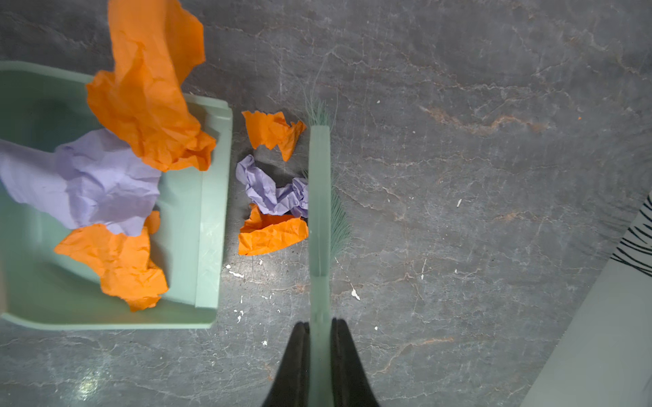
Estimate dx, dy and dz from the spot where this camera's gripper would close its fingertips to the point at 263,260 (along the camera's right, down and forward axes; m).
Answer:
(-0.050, 0.000, 0.115)

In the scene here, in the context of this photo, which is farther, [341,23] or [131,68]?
[341,23]

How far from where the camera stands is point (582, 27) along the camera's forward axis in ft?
0.806

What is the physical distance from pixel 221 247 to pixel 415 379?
0.304 m

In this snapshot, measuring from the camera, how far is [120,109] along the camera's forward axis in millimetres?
117

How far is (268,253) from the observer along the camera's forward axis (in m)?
0.209

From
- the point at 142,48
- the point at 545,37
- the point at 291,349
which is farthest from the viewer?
the point at 545,37

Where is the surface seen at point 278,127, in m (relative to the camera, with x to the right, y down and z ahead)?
(-0.031, -0.056, 0.179)

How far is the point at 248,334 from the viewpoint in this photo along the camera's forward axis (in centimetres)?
22.3

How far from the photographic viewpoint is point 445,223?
0.258m

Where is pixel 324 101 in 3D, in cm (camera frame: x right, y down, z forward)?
(0.5, -7.9, 19.2)

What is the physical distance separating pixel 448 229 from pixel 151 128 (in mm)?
283

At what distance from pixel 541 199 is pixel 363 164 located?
256 mm

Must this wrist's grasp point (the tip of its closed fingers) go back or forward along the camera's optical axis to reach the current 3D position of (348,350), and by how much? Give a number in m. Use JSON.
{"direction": "back", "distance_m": 0.020}

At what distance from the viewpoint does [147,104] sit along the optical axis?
11.9cm

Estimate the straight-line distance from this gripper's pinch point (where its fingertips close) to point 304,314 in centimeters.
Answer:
15.2

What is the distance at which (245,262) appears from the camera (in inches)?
8.09

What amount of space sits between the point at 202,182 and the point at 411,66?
0.203 metres

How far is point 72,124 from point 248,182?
0.115 meters

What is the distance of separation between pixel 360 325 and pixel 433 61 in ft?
0.865

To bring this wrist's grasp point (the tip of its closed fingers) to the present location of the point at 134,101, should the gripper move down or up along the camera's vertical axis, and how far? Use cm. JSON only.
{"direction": "up", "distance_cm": 9.9}

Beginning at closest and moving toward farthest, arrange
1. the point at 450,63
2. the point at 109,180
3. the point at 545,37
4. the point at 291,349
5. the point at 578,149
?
the point at 291,349, the point at 109,180, the point at 450,63, the point at 545,37, the point at 578,149

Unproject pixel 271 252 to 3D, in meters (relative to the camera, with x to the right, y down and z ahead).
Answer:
(-0.040, 0.040, 0.195)

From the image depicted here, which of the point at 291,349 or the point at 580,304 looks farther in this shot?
the point at 580,304

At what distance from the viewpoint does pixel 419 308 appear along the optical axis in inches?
10.89

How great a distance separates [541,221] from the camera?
0.986 feet
